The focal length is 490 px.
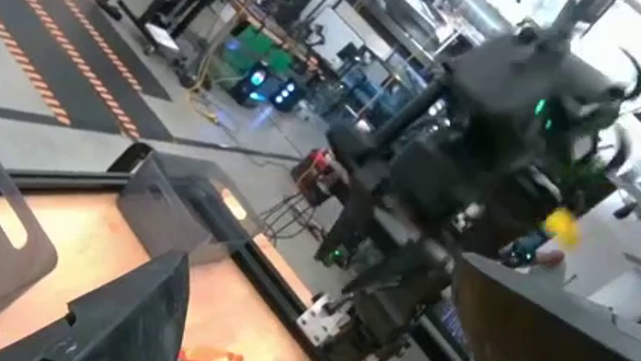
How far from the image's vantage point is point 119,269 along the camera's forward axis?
534 millimetres

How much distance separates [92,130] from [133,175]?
2.170 m

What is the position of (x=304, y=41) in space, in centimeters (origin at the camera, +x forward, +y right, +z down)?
(514.1, -17.8, -145.0)

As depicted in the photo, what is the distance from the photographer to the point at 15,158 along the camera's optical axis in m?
1.870

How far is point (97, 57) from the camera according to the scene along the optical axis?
330.0 centimetres

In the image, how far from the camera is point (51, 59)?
274.1 cm

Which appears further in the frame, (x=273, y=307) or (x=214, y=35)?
(x=214, y=35)

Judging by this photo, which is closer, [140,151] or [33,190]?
[33,190]

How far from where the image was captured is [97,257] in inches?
20.37

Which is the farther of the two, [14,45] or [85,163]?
[14,45]

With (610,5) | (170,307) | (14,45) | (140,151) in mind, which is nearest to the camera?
(170,307)

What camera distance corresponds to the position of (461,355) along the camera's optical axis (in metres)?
1.189

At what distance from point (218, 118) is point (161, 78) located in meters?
0.678

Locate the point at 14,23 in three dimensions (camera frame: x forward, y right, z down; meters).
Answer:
(2.689, -1.783, -0.919)

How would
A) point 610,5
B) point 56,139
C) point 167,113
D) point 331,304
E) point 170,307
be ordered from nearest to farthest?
point 170,307 → point 331,304 → point 56,139 → point 610,5 → point 167,113

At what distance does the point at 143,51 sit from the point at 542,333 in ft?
15.116

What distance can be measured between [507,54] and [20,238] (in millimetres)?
389

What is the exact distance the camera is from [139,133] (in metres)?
2.966

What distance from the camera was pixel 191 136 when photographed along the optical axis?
3.683m

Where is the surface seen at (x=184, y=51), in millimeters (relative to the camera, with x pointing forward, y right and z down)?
(4809, -1370, -1288)

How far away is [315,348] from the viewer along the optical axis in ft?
2.452

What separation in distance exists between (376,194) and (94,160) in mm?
2254

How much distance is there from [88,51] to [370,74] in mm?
2930
